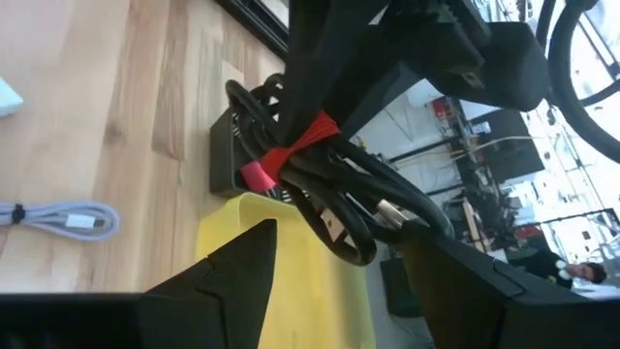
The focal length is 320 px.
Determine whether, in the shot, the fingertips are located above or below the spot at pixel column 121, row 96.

below

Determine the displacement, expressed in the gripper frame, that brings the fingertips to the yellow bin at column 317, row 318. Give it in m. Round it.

left by 0.00, down by 0.29, forward by 0.25

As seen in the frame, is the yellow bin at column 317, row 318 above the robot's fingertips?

no

